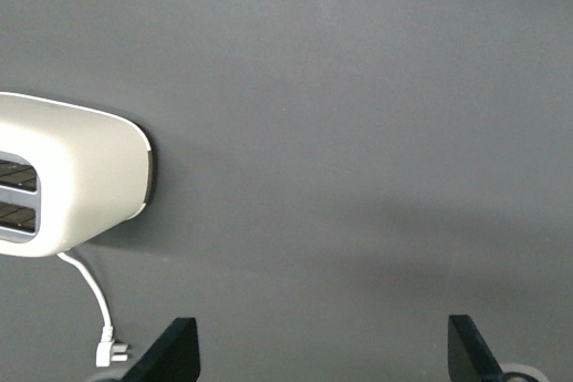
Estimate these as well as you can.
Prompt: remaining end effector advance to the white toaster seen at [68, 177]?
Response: 237 millimetres

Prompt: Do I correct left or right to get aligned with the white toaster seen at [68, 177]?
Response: left

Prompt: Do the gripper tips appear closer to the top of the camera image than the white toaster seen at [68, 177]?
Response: no

